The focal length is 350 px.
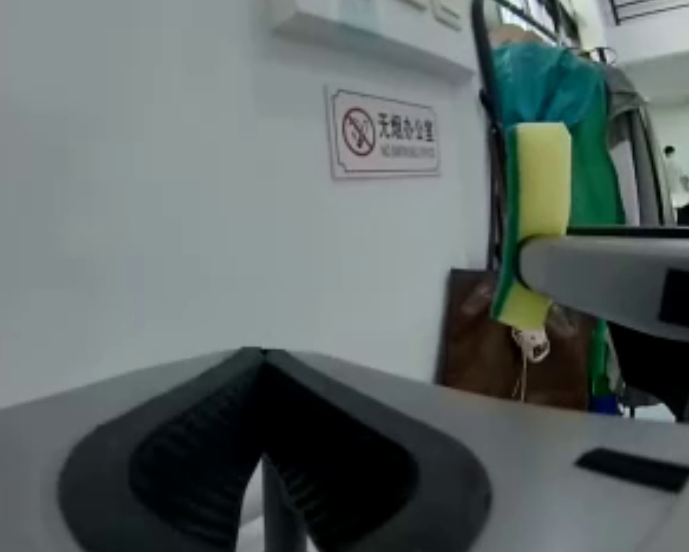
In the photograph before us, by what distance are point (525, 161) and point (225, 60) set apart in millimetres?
286

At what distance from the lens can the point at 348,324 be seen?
46.7 cm

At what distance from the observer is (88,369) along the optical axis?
25.0cm

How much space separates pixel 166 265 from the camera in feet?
0.934

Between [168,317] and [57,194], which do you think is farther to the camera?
[168,317]

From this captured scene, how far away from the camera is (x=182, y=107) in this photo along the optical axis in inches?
10.48

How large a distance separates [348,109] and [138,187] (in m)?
0.280

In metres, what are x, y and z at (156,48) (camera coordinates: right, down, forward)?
(-0.158, -0.194, 0.235)

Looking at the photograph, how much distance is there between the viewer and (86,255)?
0.233 m

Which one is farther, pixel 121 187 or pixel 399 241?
pixel 399 241

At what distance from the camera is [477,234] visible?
0.657 meters

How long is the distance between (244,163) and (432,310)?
1.332ft

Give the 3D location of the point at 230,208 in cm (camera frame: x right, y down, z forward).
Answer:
(-10.7, -6.1, 32.1)

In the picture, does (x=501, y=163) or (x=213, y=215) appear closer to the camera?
(x=213, y=215)

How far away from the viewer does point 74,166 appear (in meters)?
0.211

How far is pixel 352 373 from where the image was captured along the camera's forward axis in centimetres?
10.5

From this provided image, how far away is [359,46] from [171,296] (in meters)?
0.378
